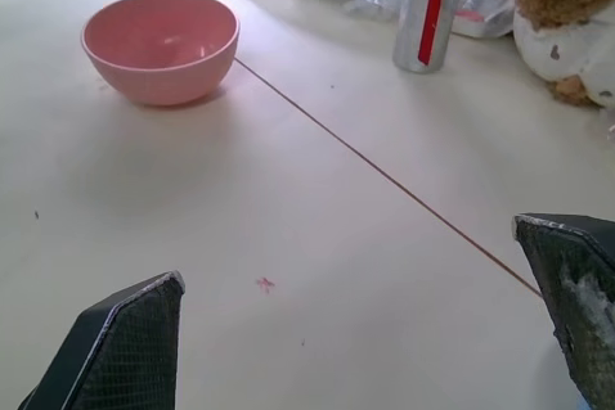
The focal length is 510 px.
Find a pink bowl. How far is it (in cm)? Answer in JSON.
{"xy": [164, 48], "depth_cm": 46.6}
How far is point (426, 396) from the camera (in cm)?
26.3
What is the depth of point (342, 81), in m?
0.449
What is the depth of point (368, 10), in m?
0.540
